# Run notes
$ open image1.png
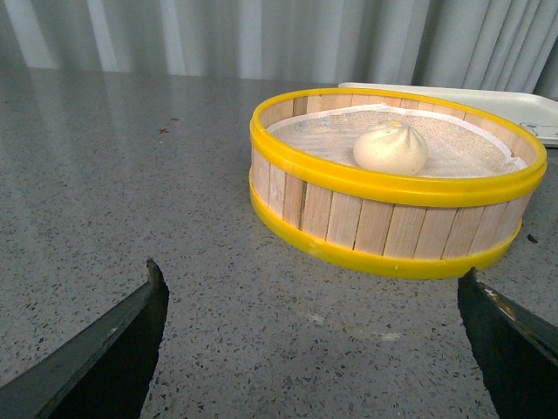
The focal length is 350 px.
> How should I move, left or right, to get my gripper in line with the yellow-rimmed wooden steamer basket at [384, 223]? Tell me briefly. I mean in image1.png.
Right!
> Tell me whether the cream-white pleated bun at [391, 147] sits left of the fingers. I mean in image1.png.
No.
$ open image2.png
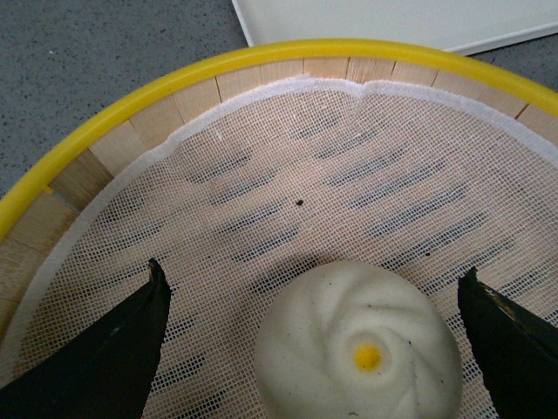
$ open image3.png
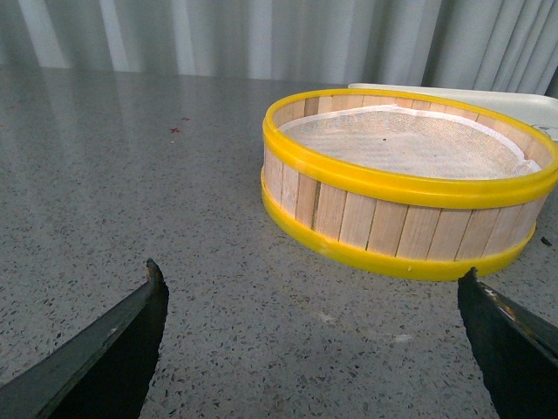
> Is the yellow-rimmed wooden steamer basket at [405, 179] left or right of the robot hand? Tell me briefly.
Looks like right.
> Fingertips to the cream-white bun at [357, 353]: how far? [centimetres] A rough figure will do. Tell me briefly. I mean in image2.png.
About 3 centimetres straight-line.
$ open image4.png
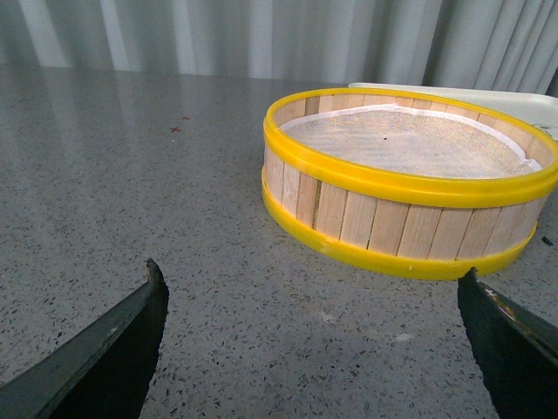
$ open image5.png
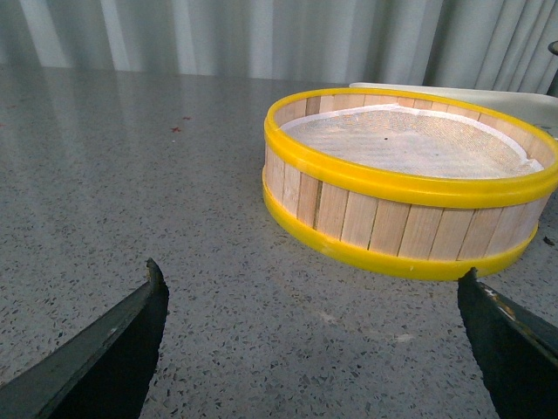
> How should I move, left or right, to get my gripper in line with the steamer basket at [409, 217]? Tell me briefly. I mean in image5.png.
My answer: right.
